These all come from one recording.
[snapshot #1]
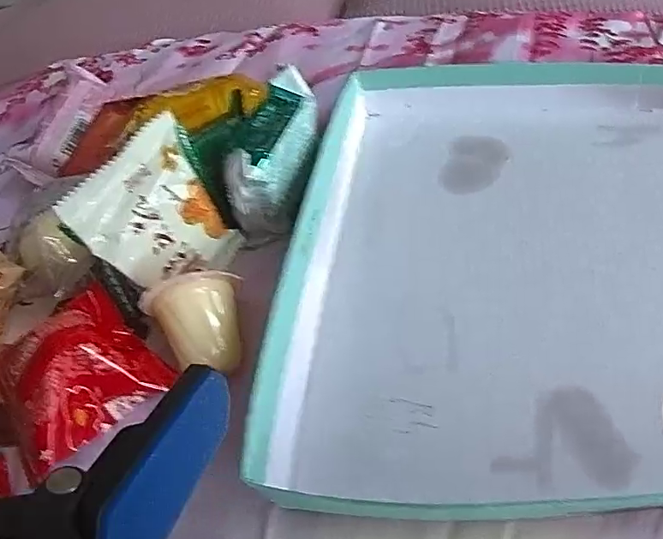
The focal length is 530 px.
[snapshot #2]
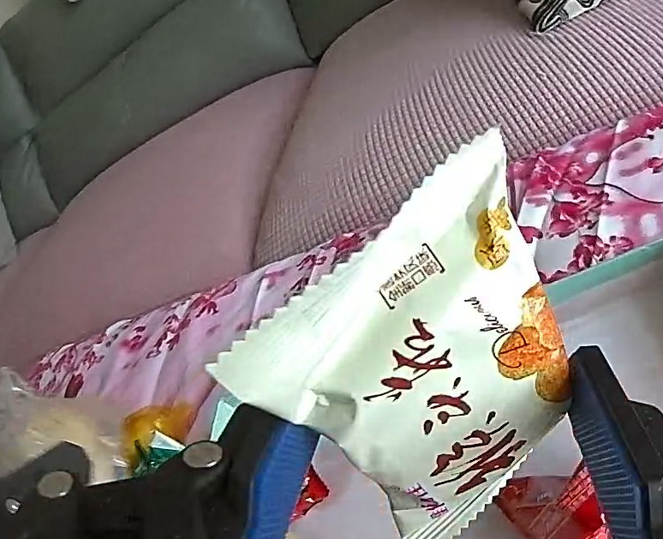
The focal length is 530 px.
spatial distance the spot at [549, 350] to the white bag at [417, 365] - 2.9 cm.
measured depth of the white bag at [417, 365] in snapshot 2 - 9.2 cm.
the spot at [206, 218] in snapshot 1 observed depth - 23.5 cm.
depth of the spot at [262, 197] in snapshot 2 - 64.9 cm.
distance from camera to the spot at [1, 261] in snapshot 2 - 118.5 cm.
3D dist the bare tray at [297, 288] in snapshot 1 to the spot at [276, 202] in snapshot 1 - 5.3 cm.
